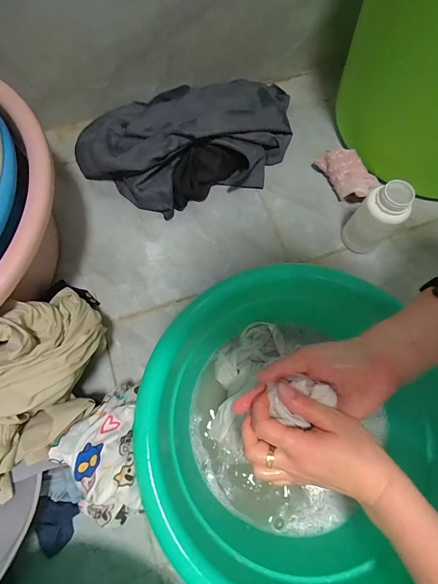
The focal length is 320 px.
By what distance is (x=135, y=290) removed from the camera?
1.578 ft

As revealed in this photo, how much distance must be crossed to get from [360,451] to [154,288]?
1.113 ft

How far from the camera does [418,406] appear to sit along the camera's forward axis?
0.365 m

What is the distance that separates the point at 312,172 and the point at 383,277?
22.8 centimetres

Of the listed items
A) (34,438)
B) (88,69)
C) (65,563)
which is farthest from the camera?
(88,69)

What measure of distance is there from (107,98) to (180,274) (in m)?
0.356

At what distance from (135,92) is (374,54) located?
41.7 cm

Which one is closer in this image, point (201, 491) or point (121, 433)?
point (121, 433)

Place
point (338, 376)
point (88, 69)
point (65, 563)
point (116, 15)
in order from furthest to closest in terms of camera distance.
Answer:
point (88, 69) → point (116, 15) → point (65, 563) → point (338, 376)

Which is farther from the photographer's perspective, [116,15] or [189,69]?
[189,69]

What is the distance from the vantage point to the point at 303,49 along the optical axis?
0.715m

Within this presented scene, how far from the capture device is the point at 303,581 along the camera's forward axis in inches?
11.61

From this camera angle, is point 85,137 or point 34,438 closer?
point 34,438

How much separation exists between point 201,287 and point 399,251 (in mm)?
327

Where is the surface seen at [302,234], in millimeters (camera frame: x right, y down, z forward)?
(137, -95, 525)

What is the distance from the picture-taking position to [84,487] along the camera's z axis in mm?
285

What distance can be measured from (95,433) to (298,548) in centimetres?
24.9

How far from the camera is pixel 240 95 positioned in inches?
21.68

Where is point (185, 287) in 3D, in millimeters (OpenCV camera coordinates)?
(-51, -7, 486)

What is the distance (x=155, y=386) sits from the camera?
0.349m

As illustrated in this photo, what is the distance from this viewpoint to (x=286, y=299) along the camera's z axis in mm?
398

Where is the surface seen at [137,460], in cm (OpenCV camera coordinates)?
(-7.9, 16.2, 30.8)

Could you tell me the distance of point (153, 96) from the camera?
584 millimetres
